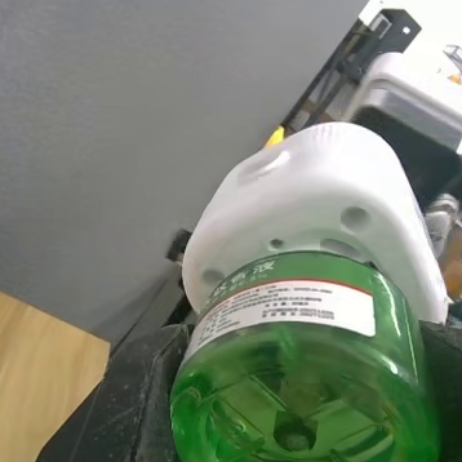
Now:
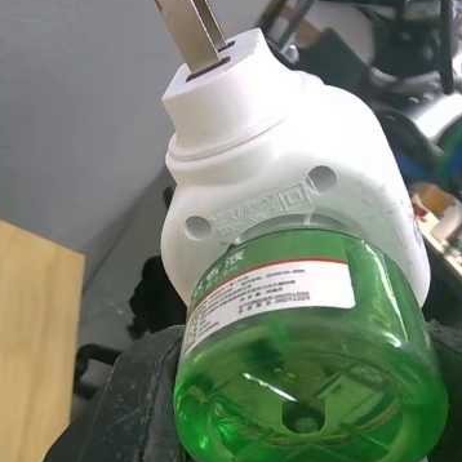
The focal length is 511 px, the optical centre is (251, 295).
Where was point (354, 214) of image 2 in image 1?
moved
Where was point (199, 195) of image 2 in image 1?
moved
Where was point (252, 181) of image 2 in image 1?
moved
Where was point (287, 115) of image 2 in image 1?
moved
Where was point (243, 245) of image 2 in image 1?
moved
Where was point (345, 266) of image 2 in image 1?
moved
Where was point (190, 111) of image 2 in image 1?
moved
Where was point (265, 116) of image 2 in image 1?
moved
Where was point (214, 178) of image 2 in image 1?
moved
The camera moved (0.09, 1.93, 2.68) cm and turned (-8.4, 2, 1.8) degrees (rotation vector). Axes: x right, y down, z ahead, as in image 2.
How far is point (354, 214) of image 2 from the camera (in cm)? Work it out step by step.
Match in image 1: it moved, so can't triangulate
Estimated depth ~ 9.6 cm
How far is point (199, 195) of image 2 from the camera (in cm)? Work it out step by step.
Match in image 1: it moved, so can't triangulate
Estimated depth ~ 9.6 cm
